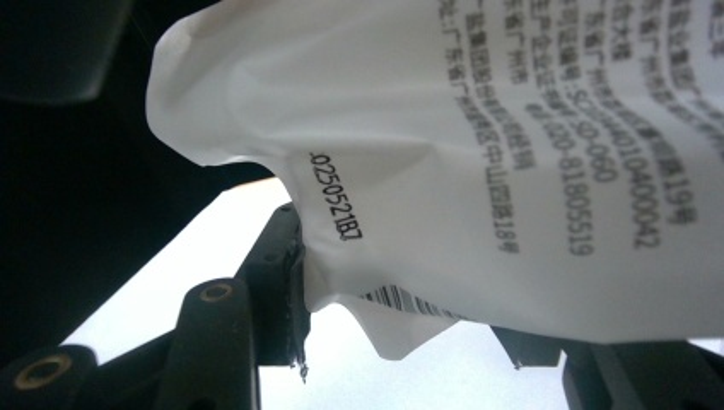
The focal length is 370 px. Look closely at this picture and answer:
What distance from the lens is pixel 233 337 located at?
6.1 centimetres

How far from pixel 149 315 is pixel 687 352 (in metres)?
0.366

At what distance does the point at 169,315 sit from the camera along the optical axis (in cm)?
31.5

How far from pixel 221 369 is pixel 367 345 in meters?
0.171

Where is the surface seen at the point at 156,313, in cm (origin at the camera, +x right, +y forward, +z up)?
(-18.0, 32.3, -9.5)

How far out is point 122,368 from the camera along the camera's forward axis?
0.198 ft

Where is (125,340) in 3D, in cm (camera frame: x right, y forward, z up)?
(-19.4, 30.4, -11.2)

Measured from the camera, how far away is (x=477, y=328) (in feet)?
0.652

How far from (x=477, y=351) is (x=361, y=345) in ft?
0.217

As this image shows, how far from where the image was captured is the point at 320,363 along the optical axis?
0.216 m

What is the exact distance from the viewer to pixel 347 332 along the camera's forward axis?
23.0 cm

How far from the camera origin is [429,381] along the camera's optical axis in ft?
0.599

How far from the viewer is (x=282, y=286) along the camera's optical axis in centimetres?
7.8

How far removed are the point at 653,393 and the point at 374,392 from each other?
0.521 feet

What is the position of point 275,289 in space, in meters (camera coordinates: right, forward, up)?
(-0.018, 0.078, -0.018)

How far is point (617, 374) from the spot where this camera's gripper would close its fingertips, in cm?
6.7

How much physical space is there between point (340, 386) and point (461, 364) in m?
0.065

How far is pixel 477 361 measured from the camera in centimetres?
18.3
